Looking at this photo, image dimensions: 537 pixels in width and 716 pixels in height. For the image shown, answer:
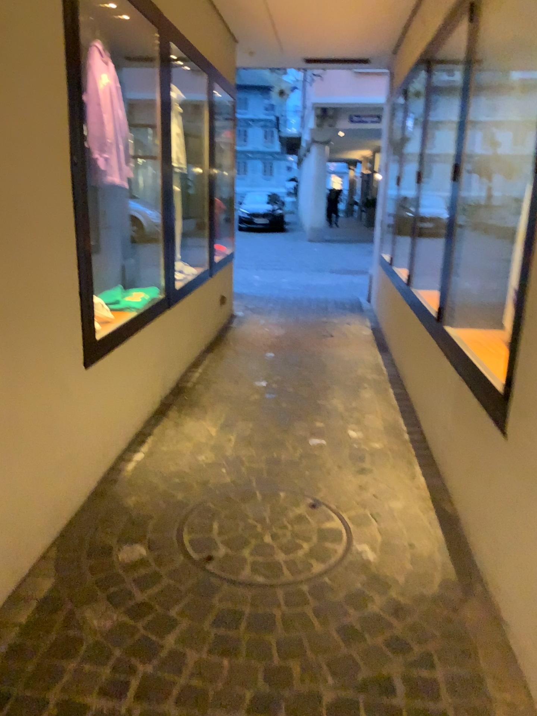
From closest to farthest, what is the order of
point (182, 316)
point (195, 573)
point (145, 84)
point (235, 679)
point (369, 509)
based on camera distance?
point (235, 679)
point (195, 573)
point (369, 509)
point (145, 84)
point (182, 316)

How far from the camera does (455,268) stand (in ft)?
9.43

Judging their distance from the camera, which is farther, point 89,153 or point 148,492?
point 89,153

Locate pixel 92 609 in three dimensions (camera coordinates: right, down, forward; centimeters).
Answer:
(-53, 79, 181)

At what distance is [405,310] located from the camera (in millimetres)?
3455

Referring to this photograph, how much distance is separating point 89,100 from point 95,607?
91.3 inches

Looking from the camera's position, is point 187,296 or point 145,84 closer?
point 145,84

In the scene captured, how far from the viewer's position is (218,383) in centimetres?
394

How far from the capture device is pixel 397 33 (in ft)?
15.6

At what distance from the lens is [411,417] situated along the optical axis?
3.31m

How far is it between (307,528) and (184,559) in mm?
492

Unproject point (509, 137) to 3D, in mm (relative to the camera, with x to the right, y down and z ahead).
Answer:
(1078, -950, 2641)

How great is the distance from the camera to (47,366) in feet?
6.76

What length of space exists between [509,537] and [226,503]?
3.65 feet

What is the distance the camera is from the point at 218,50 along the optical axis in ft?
14.9

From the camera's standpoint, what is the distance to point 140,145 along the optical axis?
3.38 m

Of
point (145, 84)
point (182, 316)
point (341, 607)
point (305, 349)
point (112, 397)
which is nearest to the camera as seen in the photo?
point (341, 607)

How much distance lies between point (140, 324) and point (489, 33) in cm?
215

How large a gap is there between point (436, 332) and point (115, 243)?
1.92m

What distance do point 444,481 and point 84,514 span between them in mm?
1487

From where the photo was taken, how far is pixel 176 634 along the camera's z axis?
170cm

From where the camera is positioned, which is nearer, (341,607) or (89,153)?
(341,607)

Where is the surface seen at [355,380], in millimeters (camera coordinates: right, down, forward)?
(590, 203, 3980)
